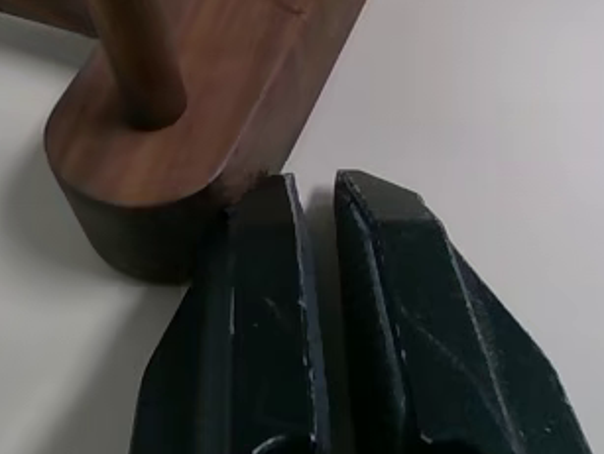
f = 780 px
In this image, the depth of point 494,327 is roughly 7.1 cm.
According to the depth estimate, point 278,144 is 10.3 cm from the camera.
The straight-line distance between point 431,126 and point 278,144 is 2.6 cm.
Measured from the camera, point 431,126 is 11.5 cm away.
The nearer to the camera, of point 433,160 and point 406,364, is point 406,364.
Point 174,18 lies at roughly 9.8 cm from the camera.
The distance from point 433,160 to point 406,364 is 5.2 cm.
